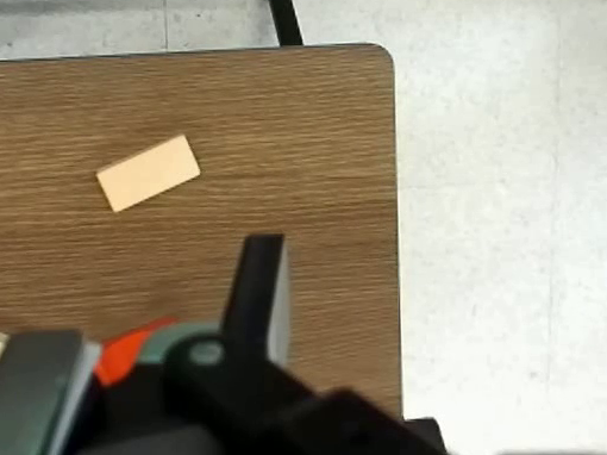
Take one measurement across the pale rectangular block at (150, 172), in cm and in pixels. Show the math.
Physical size ≈ 6.0 cm
Endpoints: (104, 192), (193, 154)
Size in the image = sqrt((193 - 104)^2 + (192 - 154)^2) = 97 px
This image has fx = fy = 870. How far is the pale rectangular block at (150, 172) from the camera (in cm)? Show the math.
Distance from the camera = focal length * physical size / size in the image = 870 * 6.0 / 97 = 53.8 cm
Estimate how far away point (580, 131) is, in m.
1.481
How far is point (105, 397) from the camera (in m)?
0.112
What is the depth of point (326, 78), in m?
0.588
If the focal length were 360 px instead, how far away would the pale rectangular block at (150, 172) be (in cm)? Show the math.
Distance from the camera = focal length * physical size / size in the image = 360 * 6.0 / 97 = 22.3 cm
